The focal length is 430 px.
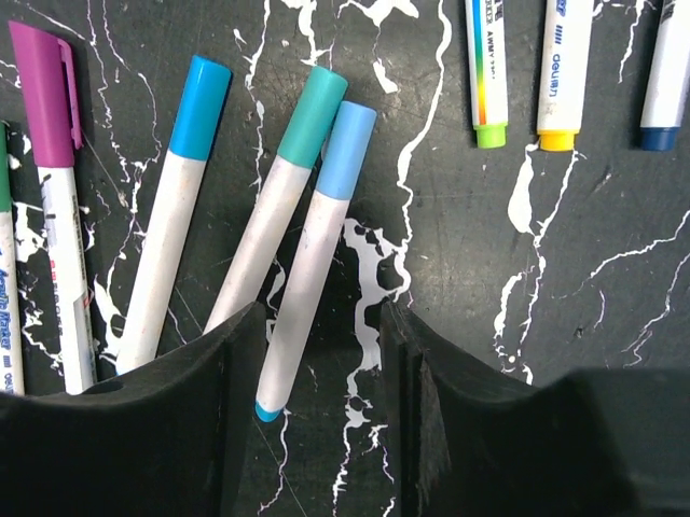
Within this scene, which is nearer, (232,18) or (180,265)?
(232,18)

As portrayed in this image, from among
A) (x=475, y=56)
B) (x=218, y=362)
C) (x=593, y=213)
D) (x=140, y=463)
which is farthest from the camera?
(x=593, y=213)

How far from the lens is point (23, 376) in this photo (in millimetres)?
169

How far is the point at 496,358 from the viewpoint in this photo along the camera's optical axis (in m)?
0.17

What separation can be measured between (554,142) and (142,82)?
135 millimetres

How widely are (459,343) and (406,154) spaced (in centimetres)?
7.6

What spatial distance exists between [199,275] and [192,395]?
0.301ft

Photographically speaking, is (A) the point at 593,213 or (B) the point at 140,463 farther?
(A) the point at 593,213

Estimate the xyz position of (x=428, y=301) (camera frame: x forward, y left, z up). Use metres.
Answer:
(0.162, -0.031, -0.015)

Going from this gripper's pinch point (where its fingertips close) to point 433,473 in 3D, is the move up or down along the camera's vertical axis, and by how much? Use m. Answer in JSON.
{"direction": "down", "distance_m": 0.019}

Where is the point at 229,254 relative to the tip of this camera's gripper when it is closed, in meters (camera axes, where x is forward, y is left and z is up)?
(0.006, 0.035, 0.020)

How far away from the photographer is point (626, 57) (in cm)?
13.6

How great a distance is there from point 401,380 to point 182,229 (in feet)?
0.30

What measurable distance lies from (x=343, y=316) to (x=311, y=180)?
0.173 ft

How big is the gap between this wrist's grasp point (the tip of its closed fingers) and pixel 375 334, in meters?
0.03

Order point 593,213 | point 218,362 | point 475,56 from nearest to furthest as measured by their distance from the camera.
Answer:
point 218,362 < point 475,56 < point 593,213

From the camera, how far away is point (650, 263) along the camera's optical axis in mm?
158

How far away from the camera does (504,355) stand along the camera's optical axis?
17.0 centimetres

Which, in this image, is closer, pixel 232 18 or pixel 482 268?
pixel 232 18

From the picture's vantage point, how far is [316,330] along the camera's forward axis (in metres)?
0.17

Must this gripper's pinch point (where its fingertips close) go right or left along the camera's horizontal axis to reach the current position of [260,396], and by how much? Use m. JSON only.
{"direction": "left", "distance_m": 0.025}

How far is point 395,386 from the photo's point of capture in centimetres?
11.3

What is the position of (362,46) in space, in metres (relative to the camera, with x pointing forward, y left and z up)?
(0.134, -0.005, 0.069)

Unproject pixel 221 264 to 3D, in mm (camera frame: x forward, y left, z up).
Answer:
(156, 46, -1)

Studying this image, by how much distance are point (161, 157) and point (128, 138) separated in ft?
0.04

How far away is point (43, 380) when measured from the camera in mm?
171

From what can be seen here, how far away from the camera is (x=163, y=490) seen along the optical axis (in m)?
0.07
